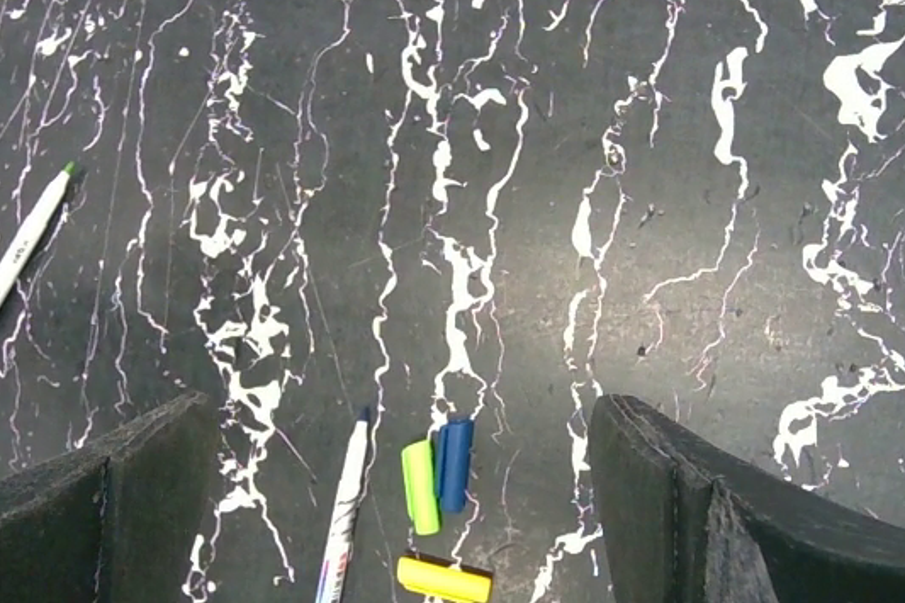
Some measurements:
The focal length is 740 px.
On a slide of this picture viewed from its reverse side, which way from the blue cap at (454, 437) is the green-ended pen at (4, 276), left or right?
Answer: right
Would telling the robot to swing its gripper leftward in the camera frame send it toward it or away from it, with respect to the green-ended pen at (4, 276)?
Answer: toward it
